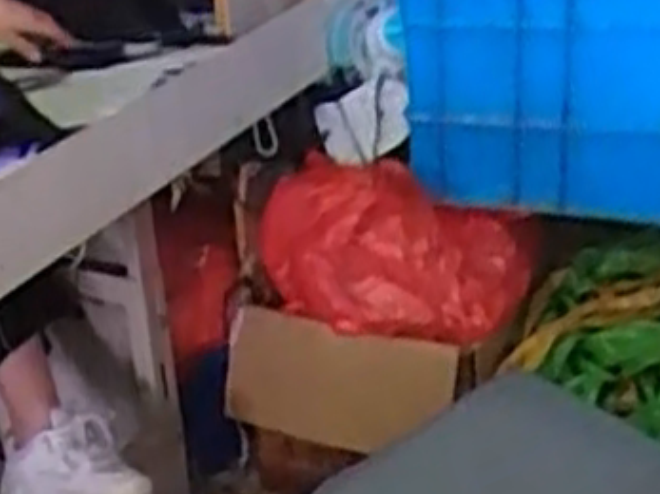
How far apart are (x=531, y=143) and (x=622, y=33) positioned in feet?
0.576

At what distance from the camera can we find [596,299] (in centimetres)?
162.4

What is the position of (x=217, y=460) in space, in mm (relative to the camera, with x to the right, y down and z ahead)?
(-173, 331, 1940)

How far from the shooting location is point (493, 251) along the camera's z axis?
63.43 inches

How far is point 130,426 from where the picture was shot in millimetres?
1821

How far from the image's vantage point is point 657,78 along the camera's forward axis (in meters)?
1.322

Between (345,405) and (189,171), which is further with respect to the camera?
(345,405)

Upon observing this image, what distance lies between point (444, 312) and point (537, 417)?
0.294m

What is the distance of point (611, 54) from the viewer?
4.315ft

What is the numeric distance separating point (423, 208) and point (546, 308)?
0.752 ft

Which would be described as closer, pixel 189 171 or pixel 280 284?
pixel 189 171

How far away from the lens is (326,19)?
151.9 centimetres

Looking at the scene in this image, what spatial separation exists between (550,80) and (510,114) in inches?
2.50

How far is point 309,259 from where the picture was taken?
1.684 metres

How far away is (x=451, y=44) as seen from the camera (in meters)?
1.362

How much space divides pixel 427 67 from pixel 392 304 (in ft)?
1.113

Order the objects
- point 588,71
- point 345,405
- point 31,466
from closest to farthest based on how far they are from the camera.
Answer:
point 588,71 → point 31,466 → point 345,405

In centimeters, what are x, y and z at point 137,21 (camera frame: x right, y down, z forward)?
(-26.7, -31.1, 175.3)

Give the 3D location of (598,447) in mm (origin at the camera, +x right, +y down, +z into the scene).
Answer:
(256, 195, 1264)

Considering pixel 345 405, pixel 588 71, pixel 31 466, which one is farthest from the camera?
pixel 345 405

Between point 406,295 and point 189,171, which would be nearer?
point 189,171

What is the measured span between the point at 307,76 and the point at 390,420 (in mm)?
511

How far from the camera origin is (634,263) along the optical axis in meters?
1.636
